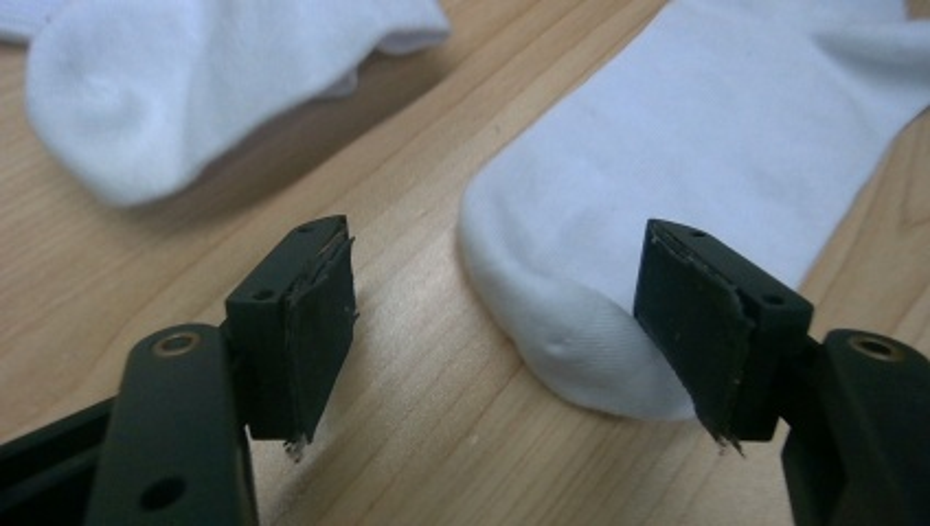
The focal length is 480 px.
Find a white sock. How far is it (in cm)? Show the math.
Location: (724, 132)
Edges: (590, 81), (811, 264)
Apparent span = sqrt((811 - 590)^2 + (264 - 81)^2) = 287 px
True span ≈ 8.5 cm
Depth = focal length * true span / apparent span = 480 * 8.5 / 287 = 14.2 cm
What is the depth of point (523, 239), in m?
0.125
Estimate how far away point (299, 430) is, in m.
0.073
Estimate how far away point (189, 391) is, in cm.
5.9
